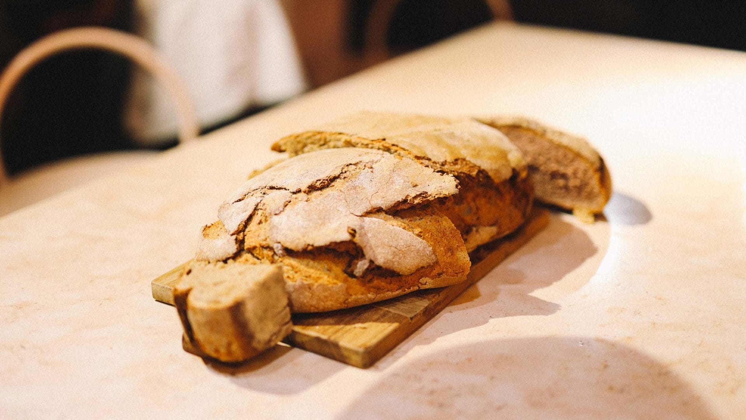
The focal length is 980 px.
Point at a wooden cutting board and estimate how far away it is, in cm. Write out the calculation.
Location: (381, 316)
Edges: (187, 349), (548, 220)
Size in the image = sqrt((548 - 187)**2 + (349 - 220)**2) = 383 px
True size ~ 27.4 cm
Distance from the camera = focal length * true size / size in the image = 980 * 27.4 / 383 = 70.1 cm
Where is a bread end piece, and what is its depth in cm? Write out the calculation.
Location: (559, 166)
Edges: (492, 116), (603, 205)
Size in the image = sqrt((603 - 492)**2 + (205 - 116)**2) = 142 px
True size ~ 12.7 cm
Distance from the camera = focal length * true size / size in the image = 980 * 12.7 / 142 = 87.6 cm
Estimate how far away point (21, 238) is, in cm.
87.0
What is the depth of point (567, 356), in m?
0.681
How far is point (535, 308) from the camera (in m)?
0.738
